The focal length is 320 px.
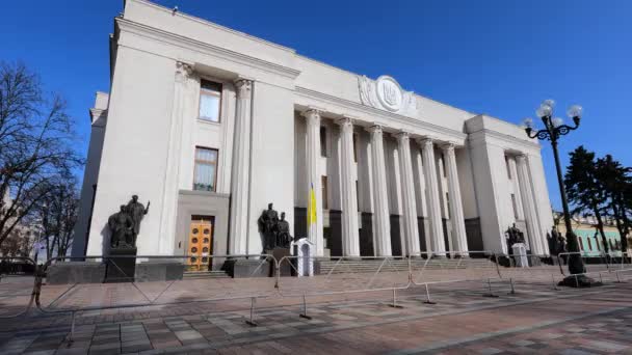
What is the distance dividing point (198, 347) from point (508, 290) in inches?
386

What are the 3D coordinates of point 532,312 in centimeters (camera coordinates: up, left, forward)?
(-265, -423, 629)

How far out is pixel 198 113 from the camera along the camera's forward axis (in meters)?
17.9

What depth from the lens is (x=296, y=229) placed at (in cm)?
2102

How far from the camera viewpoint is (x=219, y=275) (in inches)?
582

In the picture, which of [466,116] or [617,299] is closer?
[617,299]

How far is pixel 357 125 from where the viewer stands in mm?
25094

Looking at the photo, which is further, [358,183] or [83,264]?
[358,183]

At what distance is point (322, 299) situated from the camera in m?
8.38

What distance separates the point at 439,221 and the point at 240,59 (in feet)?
62.3

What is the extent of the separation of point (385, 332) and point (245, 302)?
4.20 m

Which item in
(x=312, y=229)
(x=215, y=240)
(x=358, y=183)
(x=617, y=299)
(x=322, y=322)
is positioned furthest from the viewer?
(x=358, y=183)

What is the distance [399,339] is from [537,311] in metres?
3.85

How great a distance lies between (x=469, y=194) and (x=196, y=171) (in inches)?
955

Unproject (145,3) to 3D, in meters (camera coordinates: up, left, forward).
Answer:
(8.92, 8.76, 16.52)

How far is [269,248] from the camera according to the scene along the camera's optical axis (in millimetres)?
16375

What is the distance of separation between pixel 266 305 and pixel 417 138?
23444mm

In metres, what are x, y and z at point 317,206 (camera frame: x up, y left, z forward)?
(-1.83, -0.10, 20.64)

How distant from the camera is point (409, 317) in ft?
19.7

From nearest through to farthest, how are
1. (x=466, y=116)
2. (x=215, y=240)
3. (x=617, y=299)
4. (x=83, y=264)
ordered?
(x=617, y=299) < (x=83, y=264) < (x=215, y=240) < (x=466, y=116)

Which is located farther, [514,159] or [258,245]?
[514,159]

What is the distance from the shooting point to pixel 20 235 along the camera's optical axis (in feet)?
153

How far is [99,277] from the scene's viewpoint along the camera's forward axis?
1227 cm
